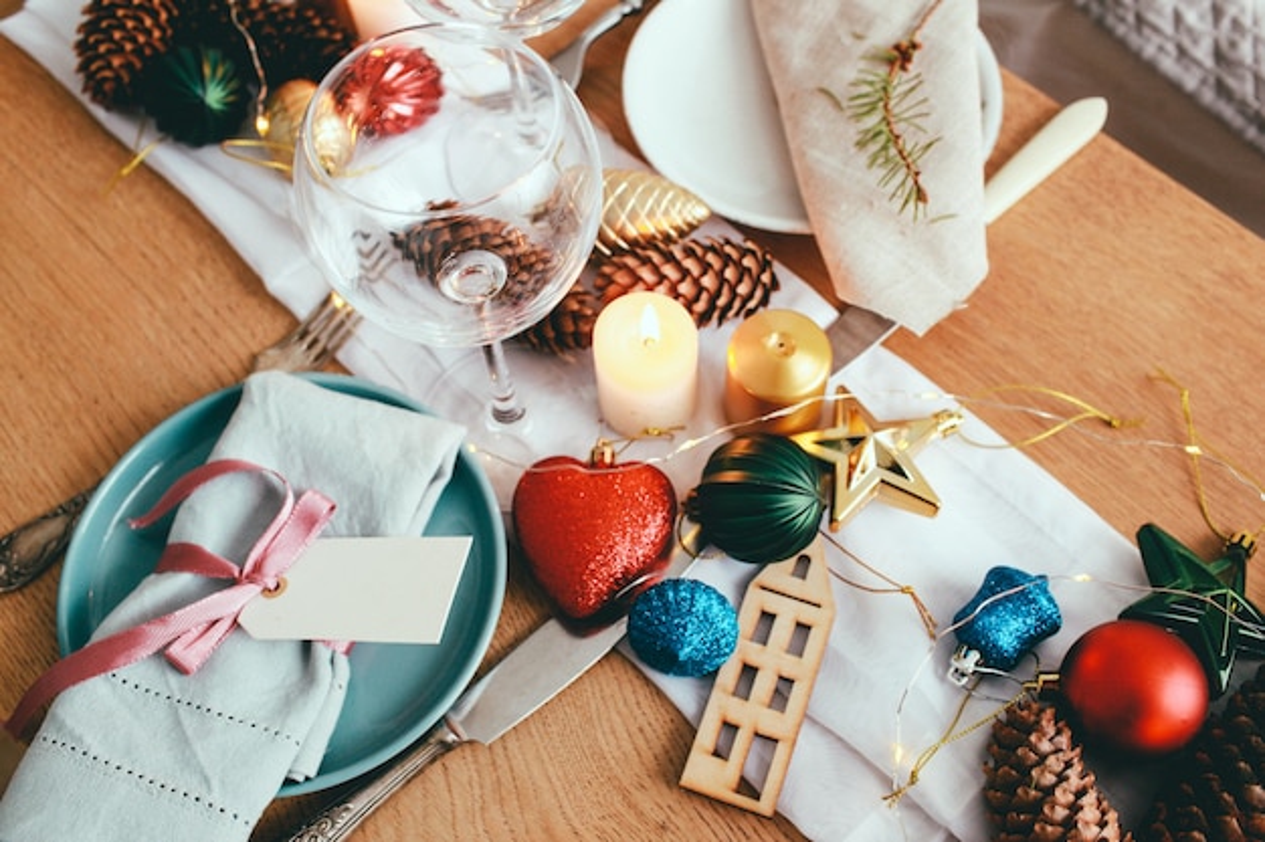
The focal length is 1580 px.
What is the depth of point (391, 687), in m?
0.69
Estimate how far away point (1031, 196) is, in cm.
82.8
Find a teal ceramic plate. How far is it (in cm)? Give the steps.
Position in the image: (376, 669)
Opposite edges: (93, 499), (481, 657)
Apparent size = sqrt((481 - 93)**2 + (657 - 499)**2) = 419 px
Physical size ~ 18.9 cm
Distance = focal length * physical size / apparent size = 1580 * 18.9 / 419 = 71.3 cm
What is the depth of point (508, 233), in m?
0.67
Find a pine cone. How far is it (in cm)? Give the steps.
Position in the image: (696, 277)
Opposite edges: (599, 271), (776, 281)
Apparent size = sqrt((776 - 599)**2 + (281 - 271)**2) = 177 px
Physical size ~ 8.8 cm
Distance = focal length * physical size / apparent size = 1580 * 8.8 / 177 = 78.6 cm
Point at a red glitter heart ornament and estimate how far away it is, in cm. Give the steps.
Position in the image: (595, 530)
Opposite edges: (572, 618), (611, 451)
Apparent size = sqrt((611 - 572)**2 + (618 - 451)**2) = 171 px
Physical size ~ 7.8 cm
Distance = focal length * physical size / apparent size = 1580 * 7.8 / 171 = 72.1 cm
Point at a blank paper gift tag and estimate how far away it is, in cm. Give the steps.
Position in the image: (364, 592)
Opposite edges: (239, 618), (463, 568)
Apparent size = sqrt((463 - 239)**2 + (618 - 568)**2) = 230 px
Physical size ~ 9.9 cm
Distance = focal length * physical size / apparent size = 1580 * 9.9 / 230 = 68.0 cm
